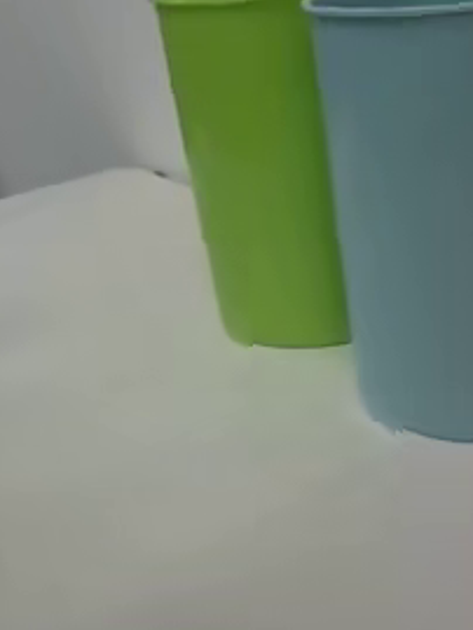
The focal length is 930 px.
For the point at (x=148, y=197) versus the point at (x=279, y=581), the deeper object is the point at (x=148, y=197).
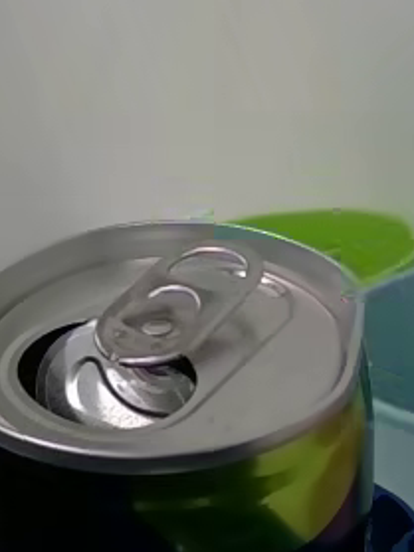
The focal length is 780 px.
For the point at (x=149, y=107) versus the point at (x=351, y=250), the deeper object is the point at (x=149, y=107).
